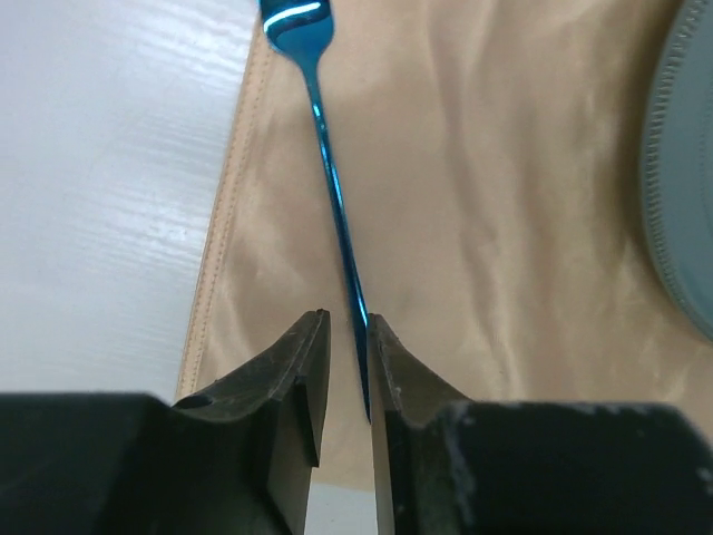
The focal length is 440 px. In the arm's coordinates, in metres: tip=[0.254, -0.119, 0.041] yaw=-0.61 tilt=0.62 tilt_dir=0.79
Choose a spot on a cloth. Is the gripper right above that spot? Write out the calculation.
Cloth: at (486, 117)
Going straight down, the gripper lands at: (342, 289)
Error right in the picture ≈ 0.055 m
Error up in the picture ≈ 0.068 m
Picture right, in the arm's axes = (cos(yaw), sin(yaw)) = (cos(-0.61), sin(-0.61)) = (0.820, -0.573)
Picture up, in the arm's axes = (-sin(yaw), cos(yaw)) = (0.573, 0.820)
Move = error right * picture right + error up * picture up = 0.055 * (0.820, -0.573) + 0.068 * (0.573, 0.820) = (0.084, 0.024) m
Target = tip + move = (0.254, -0.119) + (0.084, 0.024) = (0.338, -0.095) m
Length of the move = sqrt(0.084^2 + 0.024^2) = 0.087 m
Lined up (within 0.02 m)? 0.087 >= 0.02, so no
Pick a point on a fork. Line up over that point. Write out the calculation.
Fork: at (298, 27)
Going straight down, the gripper lands at: (342, 289)
Error right in the picture ≈ -0.015 m
Error up in the picture ≈ 0.096 m
Picture right, in the arm's axes = (cos(yaw), sin(yaw)) = (cos(-0.61), sin(-0.61)) = (0.820, -0.573)
Picture up, in the arm's axes = (-sin(yaw), cos(yaw)) = (0.573, 0.820)
Move = error right * picture right + error up * picture up = -0.015 * (0.820, -0.573) + 0.096 * (0.573, 0.820) = (0.043, 0.087) m
Target = tip + move = (0.254, -0.119) + (0.043, 0.087) = (0.297, -0.032) m
Length of the move = sqrt(0.043^2 + 0.087^2) = 0.097 m
Lined up to begin with (within 0.02 m)? 0.097 >= 0.02, so no
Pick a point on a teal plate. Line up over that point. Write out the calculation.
Teal plate: at (676, 149)
Going straight down, the gripper lands at: (342, 289)
Error right in the picture ≈ 0.124 m
Error up in the picture ≈ 0.056 m
Picture right, in the arm's axes = (cos(yaw), sin(yaw)) = (cos(-0.61), sin(-0.61)) = (0.820, -0.573)
Picture up, in the arm's axes = (-sin(yaw), cos(yaw)) = (0.573, 0.820)
Move = error right * picture right + error up * picture up = 0.124 * (0.820, -0.573) + 0.056 * (0.573, 0.820) = (0.134, -0.025) m
Target = tip + move = (0.254, -0.119) + (0.134, -0.025) = (0.388, -0.144) m
Length of the move = sqrt(0.134^2 + (-0.025)^2) = 0.136 m
Lined up to begin with (within 0.02 m)? 0.136 >= 0.02, so no
